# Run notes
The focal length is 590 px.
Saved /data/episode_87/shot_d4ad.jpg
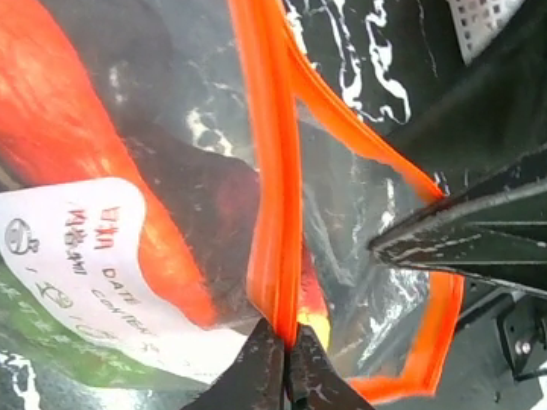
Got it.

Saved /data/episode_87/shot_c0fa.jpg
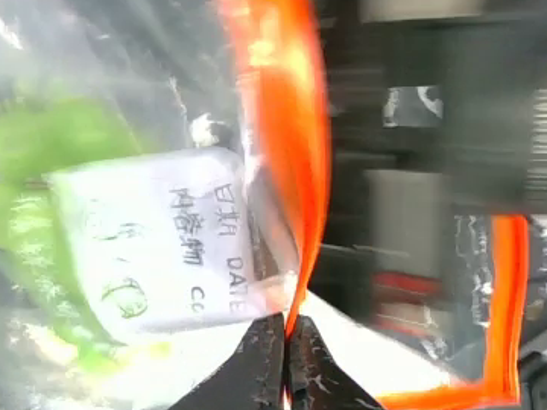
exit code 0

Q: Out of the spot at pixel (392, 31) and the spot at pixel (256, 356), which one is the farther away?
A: It would be the spot at pixel (392, 31).
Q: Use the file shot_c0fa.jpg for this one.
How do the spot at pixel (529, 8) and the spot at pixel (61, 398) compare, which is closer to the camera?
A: The spot at pixel (529, 8) is closer.
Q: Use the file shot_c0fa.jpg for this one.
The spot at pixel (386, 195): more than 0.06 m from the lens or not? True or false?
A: True.
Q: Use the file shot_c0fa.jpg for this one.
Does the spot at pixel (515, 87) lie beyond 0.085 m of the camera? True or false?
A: True.
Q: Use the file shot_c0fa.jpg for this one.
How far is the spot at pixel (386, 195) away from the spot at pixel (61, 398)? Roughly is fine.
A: About 0.20 m, straight-line.
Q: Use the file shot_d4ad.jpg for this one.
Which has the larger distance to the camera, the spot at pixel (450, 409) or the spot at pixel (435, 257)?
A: The more distant is the spot at pixel (450, 409).
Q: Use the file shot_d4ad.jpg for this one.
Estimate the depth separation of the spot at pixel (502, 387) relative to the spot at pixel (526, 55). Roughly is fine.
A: The spot at pixel (502, 387) is farther by 0.33 m.
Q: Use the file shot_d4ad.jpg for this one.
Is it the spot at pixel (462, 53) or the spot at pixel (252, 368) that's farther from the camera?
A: The farther one is the spot at pixel (462, 53).
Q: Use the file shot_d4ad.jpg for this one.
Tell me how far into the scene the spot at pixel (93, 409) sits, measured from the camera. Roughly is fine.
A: Close to 0.34 m.
